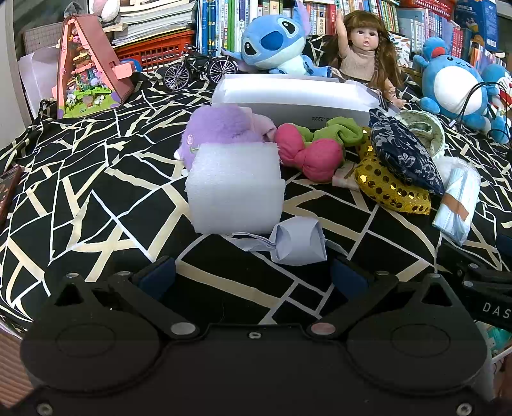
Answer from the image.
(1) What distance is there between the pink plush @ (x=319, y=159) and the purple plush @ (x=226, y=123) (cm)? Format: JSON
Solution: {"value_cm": 9}
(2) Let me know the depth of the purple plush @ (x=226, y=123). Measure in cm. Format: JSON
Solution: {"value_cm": 20}
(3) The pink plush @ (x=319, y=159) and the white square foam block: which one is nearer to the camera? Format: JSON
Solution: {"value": "white square foam block"}
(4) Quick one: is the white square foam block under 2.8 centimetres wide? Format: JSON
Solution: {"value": false}
